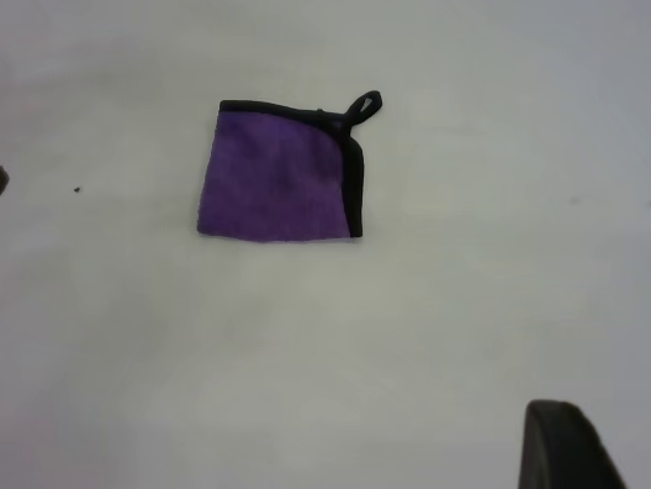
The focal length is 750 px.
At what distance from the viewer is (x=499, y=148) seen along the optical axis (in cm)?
58.7

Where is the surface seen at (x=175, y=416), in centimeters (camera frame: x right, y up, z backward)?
(-9.4, -10.8, -47.2)

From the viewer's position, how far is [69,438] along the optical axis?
1.522 feet

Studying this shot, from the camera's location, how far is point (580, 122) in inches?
23.66

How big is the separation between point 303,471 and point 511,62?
38.1 centimetres

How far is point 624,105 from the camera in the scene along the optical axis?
0.611 m

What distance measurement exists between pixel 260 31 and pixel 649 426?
1.417 ft

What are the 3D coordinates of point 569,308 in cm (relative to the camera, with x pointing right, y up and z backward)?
(16.7, -4.4, -51.5)

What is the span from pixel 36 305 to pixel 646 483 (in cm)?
40.6

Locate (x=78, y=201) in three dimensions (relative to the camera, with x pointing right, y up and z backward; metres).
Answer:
(-0.181, 0.031, -0.555)

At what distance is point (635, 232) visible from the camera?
21.57 inches

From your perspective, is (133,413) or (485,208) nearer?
(133,413)

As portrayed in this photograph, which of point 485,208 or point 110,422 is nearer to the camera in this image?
point 110,422

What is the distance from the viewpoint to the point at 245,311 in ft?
1.674

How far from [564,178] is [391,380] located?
0.214 metres

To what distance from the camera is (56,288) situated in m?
0.518

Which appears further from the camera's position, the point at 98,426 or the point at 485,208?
the point at 485,208

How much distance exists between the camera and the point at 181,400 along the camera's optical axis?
0.477 metres

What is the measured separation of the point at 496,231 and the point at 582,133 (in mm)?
120

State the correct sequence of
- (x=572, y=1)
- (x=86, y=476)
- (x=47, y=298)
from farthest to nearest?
(x=572, y=1) → (x=47, y=298) → (x=86, y=476)

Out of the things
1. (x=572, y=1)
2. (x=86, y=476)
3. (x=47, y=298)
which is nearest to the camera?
(x=86, y=476)

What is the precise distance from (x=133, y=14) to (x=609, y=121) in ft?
1.344

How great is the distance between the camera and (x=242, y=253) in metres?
0.534
